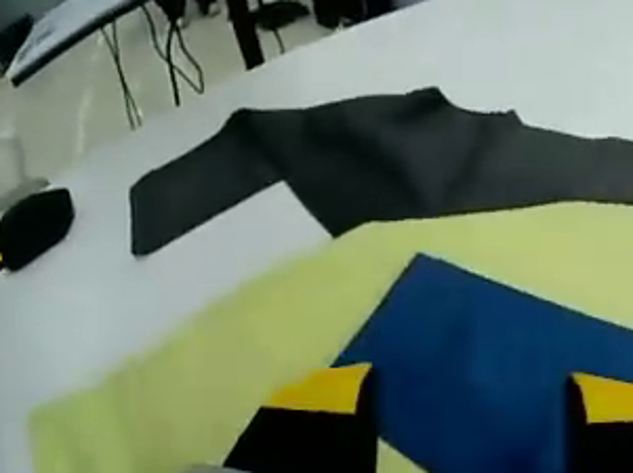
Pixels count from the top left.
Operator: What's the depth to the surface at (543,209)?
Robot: 22 centimeters
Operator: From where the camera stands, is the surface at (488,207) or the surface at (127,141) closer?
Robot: The surface at (488,207)
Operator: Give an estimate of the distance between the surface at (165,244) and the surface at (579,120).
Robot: 30 centimeters
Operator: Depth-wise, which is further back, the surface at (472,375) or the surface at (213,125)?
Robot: The surface at (213,125)
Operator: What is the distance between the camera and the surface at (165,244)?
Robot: 29 centimeters
